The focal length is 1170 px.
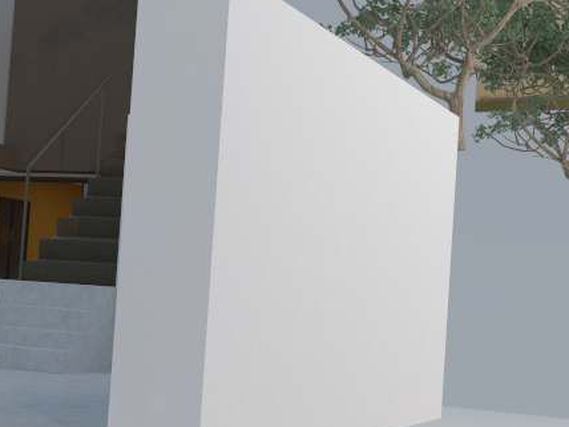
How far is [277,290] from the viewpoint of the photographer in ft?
19.9

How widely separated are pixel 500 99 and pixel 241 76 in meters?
18.8

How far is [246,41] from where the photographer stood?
18.4 ft

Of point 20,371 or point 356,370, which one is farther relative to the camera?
point 20,371

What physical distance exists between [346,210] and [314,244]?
53 cm

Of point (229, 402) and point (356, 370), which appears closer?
point (229, 402)

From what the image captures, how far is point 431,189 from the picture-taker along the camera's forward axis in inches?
341

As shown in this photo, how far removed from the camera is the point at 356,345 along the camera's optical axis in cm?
725

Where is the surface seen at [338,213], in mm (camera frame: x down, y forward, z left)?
(1, 6864, -313)

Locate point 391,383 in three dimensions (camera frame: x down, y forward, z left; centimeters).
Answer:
(115, 793, -72)

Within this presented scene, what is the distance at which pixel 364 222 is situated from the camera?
7.31 metres

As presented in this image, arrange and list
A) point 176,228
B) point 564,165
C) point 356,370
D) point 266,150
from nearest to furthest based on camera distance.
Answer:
point 176,228, point 266,150, point 356,370, point 564,165

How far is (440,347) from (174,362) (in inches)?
160

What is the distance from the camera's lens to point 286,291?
243 inches

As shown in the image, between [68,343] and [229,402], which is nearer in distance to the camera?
[229,402]

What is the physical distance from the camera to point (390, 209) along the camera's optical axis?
306 inches

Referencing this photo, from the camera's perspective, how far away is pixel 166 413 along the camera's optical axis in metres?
5.37

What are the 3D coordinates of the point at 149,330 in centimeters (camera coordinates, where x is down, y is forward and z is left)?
(55, 544, 63)

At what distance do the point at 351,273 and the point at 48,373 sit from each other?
3403 millimetres

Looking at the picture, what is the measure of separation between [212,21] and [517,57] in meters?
12.0

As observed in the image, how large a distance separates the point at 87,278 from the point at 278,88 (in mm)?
4983

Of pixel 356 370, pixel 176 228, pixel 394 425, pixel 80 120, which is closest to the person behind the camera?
pixel 176 228

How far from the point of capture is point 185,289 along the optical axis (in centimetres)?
539
